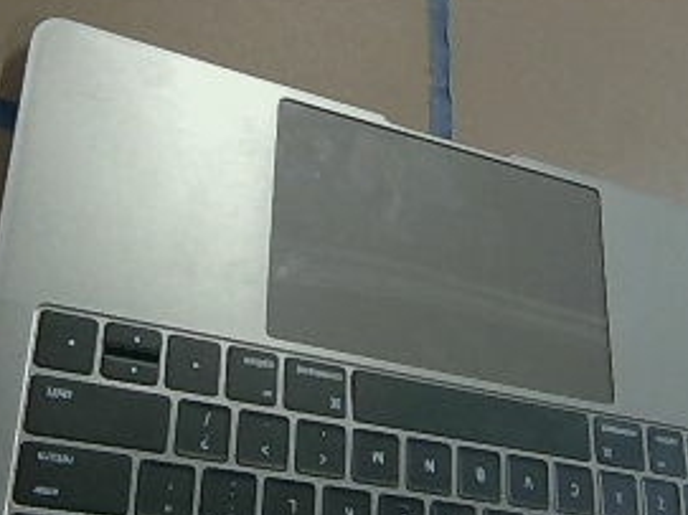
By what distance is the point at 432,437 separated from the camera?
38.4 centimetres

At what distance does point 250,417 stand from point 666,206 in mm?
209

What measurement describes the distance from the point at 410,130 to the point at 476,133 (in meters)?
0.036

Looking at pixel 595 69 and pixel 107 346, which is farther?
pixel 595 69

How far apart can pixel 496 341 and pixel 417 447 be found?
5.3 centimetres

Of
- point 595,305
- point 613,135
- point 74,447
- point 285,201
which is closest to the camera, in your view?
point 74,447

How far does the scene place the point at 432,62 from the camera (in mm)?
450

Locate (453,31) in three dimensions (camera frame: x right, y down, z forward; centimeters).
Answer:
(4.3, -8.9, 46.1)

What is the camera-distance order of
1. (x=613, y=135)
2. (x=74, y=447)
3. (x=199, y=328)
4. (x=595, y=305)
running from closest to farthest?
(x=74, y=447)
(x=199, y=328)
(x=595, y=305)
(x=613, y=135)

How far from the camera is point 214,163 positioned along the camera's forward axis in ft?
1.243

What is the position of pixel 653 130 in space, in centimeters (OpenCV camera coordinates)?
(13.0, -5.4, 49.9)

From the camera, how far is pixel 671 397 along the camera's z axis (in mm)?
441

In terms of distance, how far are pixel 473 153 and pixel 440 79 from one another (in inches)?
1.33

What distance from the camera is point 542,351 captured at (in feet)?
1.373

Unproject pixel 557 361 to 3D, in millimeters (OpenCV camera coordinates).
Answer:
(75, 37, 420)

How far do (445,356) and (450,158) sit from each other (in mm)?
76

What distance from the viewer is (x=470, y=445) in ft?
1.281

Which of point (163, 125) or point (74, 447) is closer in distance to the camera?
point (74, 447)

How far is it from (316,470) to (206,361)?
0.154 ft

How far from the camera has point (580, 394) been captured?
42.0 centimetres

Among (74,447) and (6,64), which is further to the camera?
(6,64)

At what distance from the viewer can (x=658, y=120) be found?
0.502 metres

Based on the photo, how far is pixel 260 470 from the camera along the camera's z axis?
352 mm
